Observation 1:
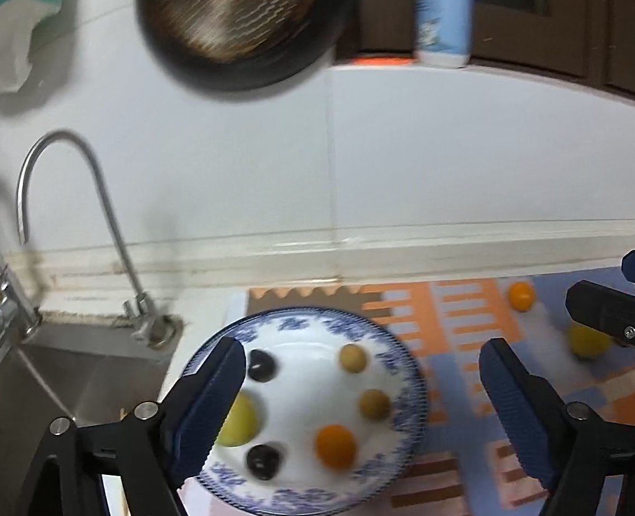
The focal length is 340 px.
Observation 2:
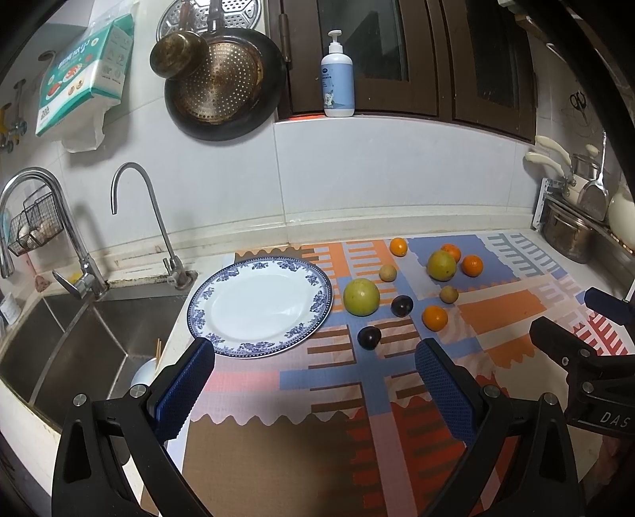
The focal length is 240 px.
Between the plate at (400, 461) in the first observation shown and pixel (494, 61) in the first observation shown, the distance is 45.2 cm.
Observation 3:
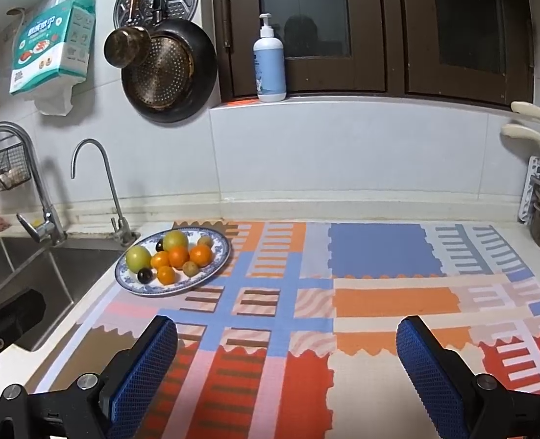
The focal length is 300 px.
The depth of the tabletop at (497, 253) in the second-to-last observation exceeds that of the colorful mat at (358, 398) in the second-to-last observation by 20.0 cm.
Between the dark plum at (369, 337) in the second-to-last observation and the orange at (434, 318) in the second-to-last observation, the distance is 8.9 cm.
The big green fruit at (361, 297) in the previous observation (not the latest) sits 30.4 cm from the camera.
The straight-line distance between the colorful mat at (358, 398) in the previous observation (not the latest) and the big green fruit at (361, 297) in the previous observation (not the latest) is 12.6 cm.
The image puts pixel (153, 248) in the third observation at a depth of 57.4 cm.
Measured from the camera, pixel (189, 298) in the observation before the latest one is 38.0 cm away.
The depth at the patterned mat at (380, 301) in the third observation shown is 39.2 cm.
